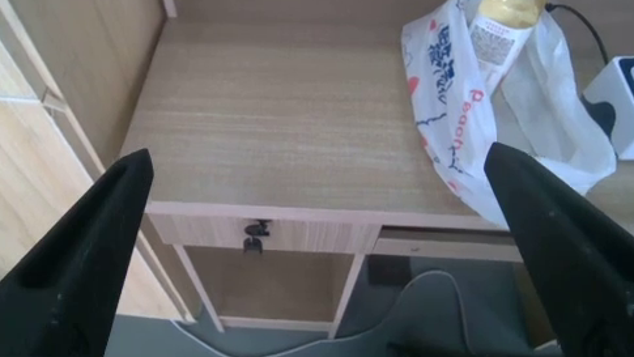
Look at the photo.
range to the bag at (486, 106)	17 in
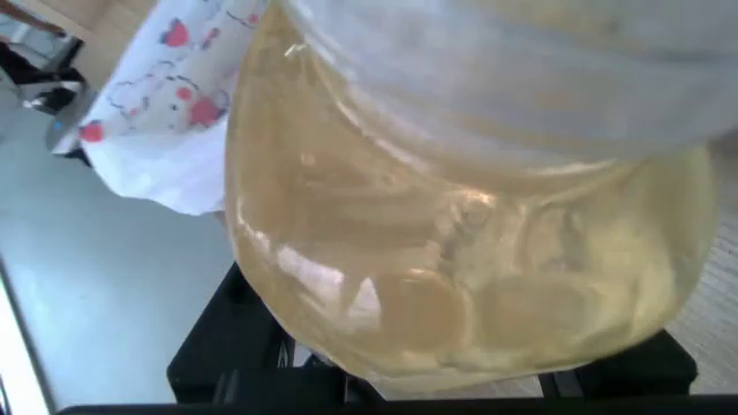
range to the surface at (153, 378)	52 in
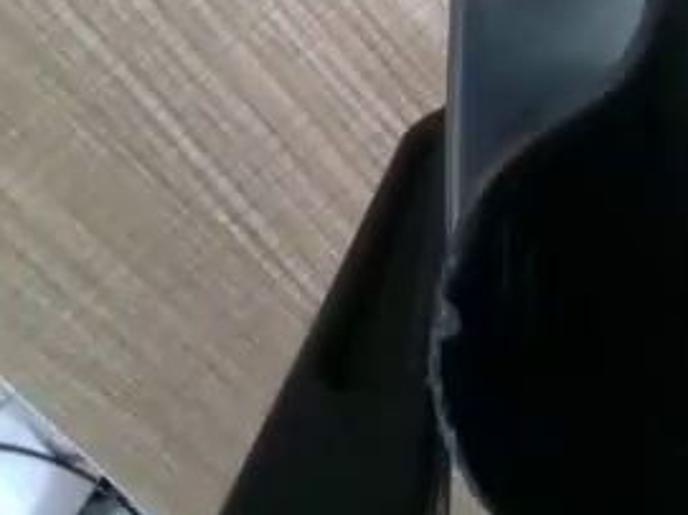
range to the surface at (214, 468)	8 in
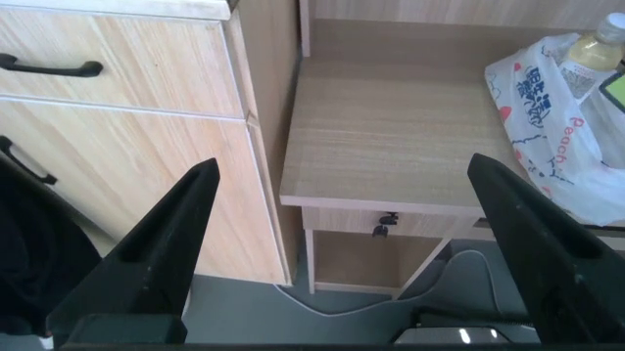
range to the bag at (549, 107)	18 in
